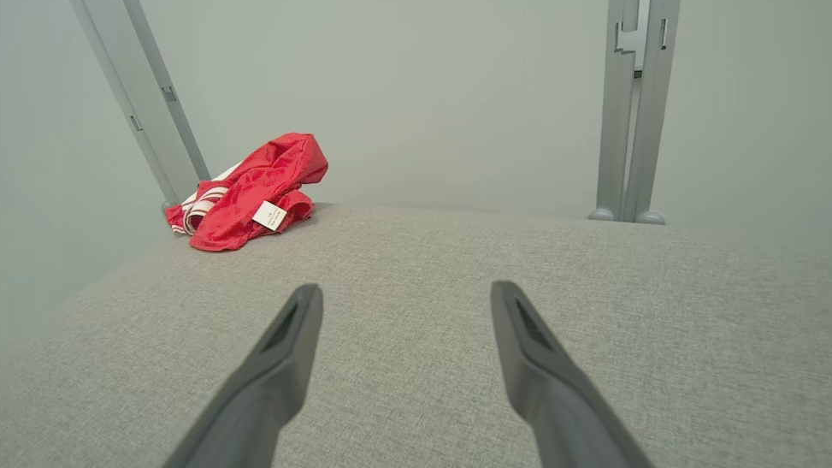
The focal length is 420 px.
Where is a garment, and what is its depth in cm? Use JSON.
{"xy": [286, 165], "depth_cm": 53.9}
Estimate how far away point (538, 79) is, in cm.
61.4
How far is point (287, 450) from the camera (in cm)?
22.9
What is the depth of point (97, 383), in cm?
31.5
